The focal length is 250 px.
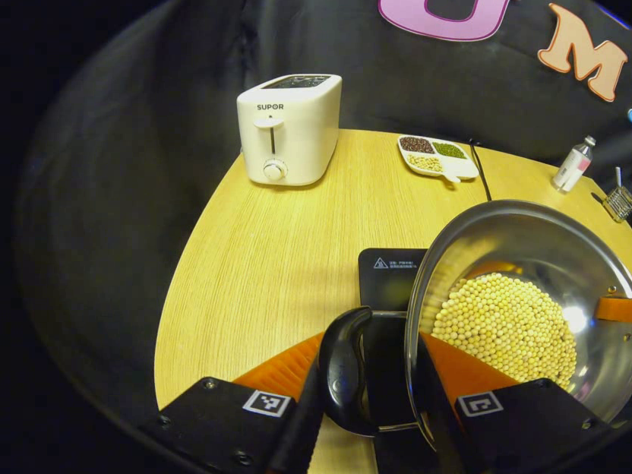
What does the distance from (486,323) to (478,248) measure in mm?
74

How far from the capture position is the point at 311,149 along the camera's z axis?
1.005ft

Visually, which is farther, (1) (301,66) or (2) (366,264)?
(1) (301,66)

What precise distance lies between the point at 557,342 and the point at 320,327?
0.786ft

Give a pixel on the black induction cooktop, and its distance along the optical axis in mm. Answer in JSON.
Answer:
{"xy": [387, 276], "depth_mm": 211}

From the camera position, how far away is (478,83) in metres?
0.354

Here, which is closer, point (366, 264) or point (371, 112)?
point (366, 264)

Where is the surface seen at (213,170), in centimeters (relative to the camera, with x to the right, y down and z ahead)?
(-24.2, -16.7, 50.7)

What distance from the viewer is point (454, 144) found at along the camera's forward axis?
0.441 meters

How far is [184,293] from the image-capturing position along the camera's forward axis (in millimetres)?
257

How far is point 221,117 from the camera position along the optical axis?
1.506 feet

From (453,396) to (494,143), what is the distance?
67.4 cm

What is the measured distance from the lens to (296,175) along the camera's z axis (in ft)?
1.107

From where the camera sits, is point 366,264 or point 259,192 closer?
point 366,264

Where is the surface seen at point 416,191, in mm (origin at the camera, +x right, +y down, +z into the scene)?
(158, -85, 357)

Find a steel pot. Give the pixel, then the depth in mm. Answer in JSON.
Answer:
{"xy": [535, 261], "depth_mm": 161}

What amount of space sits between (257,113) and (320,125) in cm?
8.6

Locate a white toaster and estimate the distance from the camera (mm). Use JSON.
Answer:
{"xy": [288, 128], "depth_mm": 274}

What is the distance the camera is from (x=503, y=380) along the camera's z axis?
0.196ft

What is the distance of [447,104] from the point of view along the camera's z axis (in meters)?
0.426
